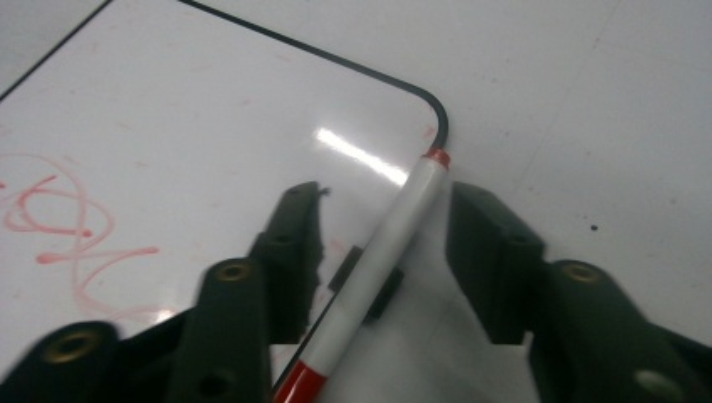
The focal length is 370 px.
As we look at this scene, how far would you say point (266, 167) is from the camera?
5.59 inches

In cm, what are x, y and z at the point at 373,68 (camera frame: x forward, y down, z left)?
(15.6, -5.7, -0.8)

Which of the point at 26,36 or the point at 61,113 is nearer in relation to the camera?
the point at 61,113

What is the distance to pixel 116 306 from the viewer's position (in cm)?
12.8

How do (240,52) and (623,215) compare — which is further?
(240,52)

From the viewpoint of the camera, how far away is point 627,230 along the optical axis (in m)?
0.114

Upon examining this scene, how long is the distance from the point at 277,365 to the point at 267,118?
94 millimetres

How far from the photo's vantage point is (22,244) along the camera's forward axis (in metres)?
0.145

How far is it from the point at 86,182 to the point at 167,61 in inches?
2.66

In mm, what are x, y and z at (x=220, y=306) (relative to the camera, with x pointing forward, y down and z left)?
(59, 17, 22)

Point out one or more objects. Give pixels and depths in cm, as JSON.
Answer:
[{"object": "marker", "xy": [378, 269], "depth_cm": 11.1}]

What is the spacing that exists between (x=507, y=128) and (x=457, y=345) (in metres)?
0.079

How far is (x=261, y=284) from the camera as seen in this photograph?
65mm

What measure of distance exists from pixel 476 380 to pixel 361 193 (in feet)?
0.225

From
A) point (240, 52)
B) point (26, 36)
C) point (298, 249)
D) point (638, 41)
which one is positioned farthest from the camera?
point (26, 36)

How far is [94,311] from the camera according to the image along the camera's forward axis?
0.129 m

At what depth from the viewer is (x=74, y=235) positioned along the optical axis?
143 millimetres

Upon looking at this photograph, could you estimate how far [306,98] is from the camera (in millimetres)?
153
